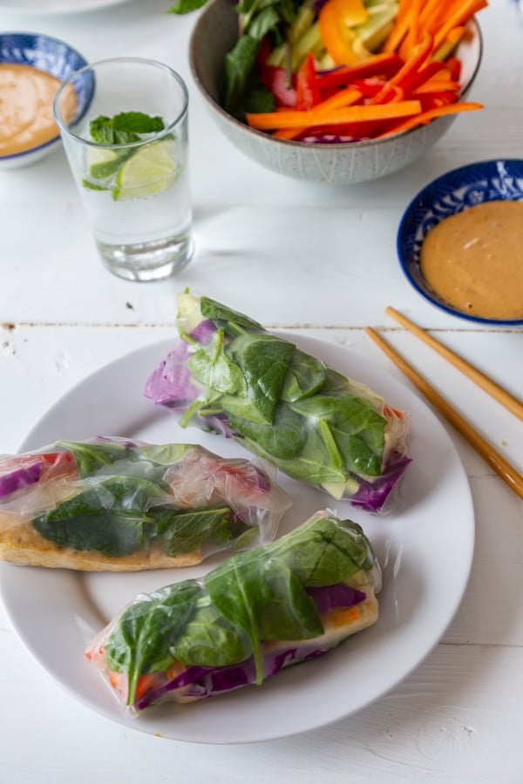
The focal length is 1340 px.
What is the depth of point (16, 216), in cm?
76.8
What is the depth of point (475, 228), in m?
0.719
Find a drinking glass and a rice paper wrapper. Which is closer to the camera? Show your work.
Drinking glass: at (131, 164), depth ≈ 68.3 cm
Rice paper wrapper: at (242, 618), depth ≈ 55.7 cm
Comparison: 55.7 < 68.3
Closer to the camera: rice paper wrapper
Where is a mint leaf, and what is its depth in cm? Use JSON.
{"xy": [124, 127], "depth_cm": 70.1}
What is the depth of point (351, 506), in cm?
62.5
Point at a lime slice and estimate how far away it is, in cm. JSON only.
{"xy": [146, 172], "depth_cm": 69.0}
